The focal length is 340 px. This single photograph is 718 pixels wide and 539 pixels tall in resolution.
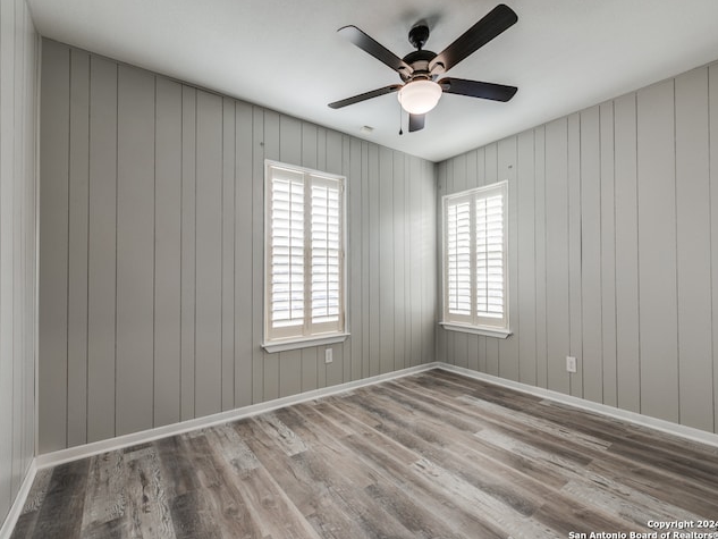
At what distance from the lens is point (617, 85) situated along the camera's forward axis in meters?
2.73

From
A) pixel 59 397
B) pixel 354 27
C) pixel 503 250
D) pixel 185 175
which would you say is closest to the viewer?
pixel 354 27

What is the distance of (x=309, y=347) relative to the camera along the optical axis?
3371mm

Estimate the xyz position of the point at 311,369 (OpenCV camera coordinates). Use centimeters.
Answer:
(-47, 99, 339)

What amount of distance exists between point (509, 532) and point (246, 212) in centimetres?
279

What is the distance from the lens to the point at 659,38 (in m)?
2.18

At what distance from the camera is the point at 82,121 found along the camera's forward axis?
7.63 ft

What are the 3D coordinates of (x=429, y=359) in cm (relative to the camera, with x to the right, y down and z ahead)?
(91, 116, 445)

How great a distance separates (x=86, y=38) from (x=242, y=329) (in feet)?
7.44

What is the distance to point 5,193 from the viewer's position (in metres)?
1.53

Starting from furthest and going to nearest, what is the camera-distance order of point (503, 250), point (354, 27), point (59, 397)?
point (503, 250) > point (59, 397) > point (354, 27)

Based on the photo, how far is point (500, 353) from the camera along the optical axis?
149 inches

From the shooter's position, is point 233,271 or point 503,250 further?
point 503,250

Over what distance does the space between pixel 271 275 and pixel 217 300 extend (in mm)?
514

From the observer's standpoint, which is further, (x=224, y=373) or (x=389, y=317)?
(x=389, y=317)

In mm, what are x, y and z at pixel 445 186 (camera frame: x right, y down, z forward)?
(1116, -1073, 4450)

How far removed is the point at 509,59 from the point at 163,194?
2709mm

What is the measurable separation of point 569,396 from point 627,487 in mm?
1353

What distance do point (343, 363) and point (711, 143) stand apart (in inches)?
137

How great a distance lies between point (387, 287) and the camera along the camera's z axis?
4012mm

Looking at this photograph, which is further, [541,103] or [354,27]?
[541,103]

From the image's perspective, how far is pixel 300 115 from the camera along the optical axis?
3.25m

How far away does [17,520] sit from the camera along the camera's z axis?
169 centimetres
